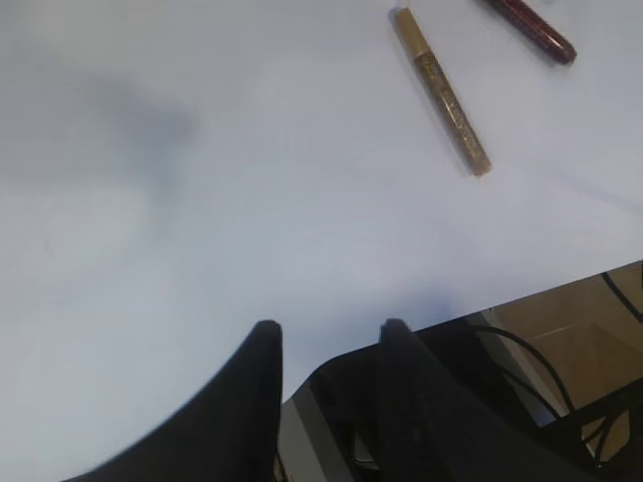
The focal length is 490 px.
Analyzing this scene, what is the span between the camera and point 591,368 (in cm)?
120.5

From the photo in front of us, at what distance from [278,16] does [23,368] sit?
29.1 centimetres

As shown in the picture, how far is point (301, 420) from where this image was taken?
2.568ft

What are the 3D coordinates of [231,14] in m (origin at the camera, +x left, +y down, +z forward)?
(0.061, -0.141, 0.332)

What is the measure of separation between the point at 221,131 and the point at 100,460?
242 mm

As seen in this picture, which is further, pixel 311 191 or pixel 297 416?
pixel 297 416

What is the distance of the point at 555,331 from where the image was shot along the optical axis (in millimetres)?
1174

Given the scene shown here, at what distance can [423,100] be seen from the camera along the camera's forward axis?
0.36 m

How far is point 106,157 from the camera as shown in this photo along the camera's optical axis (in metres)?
0.33

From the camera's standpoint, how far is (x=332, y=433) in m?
0.72

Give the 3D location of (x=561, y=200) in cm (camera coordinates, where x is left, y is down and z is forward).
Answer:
(-18.5, -1.9, 38.5)

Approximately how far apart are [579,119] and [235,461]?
0.39 metres

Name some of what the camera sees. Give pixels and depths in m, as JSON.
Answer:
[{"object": "gold pen", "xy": [439, 89], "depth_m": 0.349}]

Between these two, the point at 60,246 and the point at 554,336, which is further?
the point at 554,336

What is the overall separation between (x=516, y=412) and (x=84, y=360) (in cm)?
49.5

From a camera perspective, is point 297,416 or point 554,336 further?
point 554,336

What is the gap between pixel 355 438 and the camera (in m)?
0.69

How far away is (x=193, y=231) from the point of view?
1.120 ft
